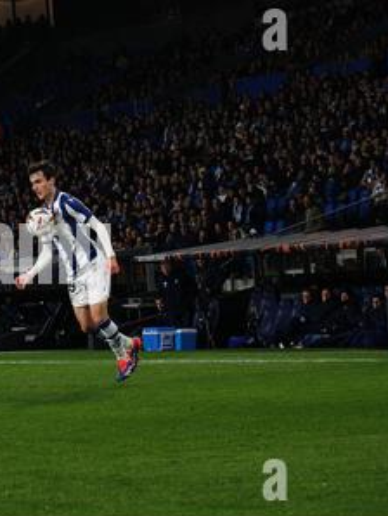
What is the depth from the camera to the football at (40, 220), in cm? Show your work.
Opposite edges: (39, 207), (39, 237)
Real span parallel to the image plane: about 33.3 cm
Span in the image = 237 - 207 = 30 px
Focal length: about 1480 px
Distance = focal length * real span / span in the image = 1480 * 33.3 / 30 = 1642.8 cm
